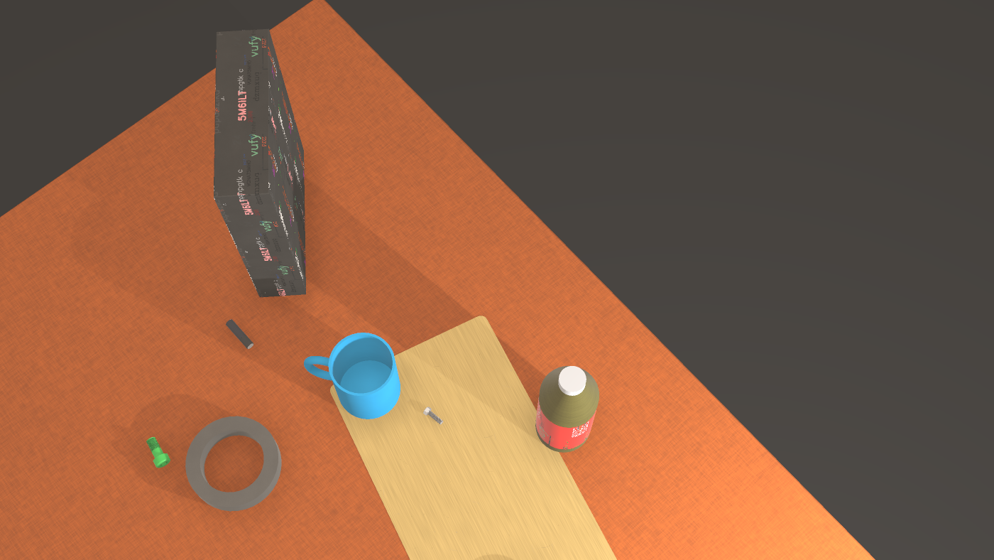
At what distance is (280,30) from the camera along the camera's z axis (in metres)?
1.723

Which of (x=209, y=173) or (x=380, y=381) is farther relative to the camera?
(x=209, y=173)

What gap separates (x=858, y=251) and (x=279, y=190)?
1515 mm

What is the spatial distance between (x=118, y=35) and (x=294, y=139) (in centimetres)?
135.4

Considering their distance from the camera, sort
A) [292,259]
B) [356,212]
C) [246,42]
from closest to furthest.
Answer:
[246,42] < [292,259] < [356,212]

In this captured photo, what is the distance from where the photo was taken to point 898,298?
97.90 inches

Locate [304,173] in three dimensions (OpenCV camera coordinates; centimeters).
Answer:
(-25.8, -14.2, 163.5)

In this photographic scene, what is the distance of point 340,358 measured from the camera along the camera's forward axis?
1.473 meters

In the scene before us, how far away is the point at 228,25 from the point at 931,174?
1.566 meters

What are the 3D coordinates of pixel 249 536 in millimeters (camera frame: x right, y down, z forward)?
(-293, 304, 1449)

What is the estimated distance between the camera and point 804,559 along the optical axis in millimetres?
1443

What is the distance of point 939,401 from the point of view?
2.402 metres

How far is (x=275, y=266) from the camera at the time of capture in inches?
58.24

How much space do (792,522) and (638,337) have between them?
0.291m

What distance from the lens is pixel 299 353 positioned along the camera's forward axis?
60.55 inches

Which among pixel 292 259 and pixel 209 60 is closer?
pixel 292 259

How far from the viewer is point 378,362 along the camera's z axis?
1529 millimetres
